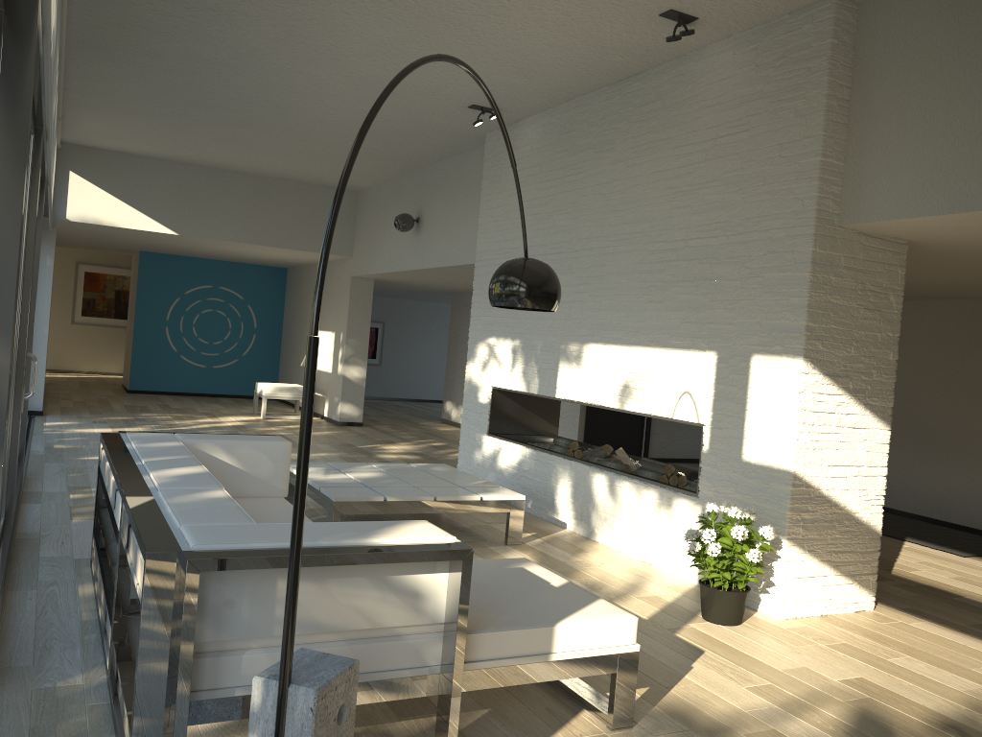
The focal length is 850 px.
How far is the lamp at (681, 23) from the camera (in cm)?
456.3
